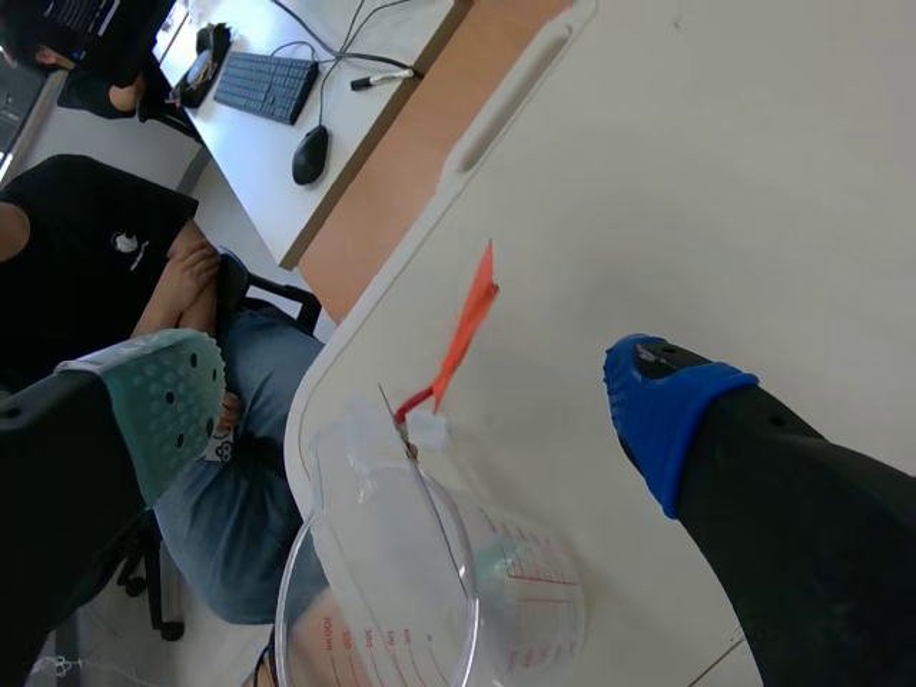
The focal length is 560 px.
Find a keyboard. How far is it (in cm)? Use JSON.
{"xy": [268, 86], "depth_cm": 104.7}
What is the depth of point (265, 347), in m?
1.11
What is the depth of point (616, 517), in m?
0.23
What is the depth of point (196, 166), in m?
3.04
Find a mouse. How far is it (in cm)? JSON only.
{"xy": [309, 158], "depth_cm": 85.2}
